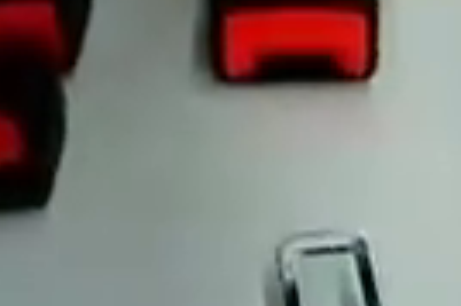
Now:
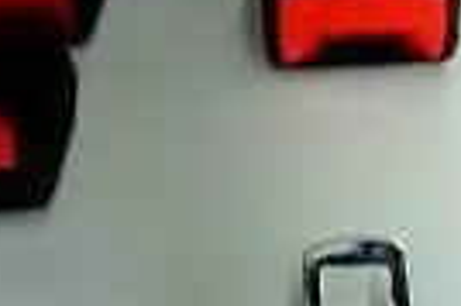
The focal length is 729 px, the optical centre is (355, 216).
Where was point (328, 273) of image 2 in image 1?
[301, 260]
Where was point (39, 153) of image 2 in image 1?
[42, 150]
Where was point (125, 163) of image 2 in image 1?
[110, 170]
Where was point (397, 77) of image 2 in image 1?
[344, 95]
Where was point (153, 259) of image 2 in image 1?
[139, 246]
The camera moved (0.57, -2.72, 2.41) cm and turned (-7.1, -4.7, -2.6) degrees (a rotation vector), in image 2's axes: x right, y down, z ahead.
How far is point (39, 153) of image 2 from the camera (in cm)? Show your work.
Same point in image 1: (42, 150)
Lens distortion: too large to triangulate
Depth ≈ 15.8 cm
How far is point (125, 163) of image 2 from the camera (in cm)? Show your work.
Same point in image 1: (110, 170)
Lens distortion: too large to triangulate
Depth ≈ 17.5 cm
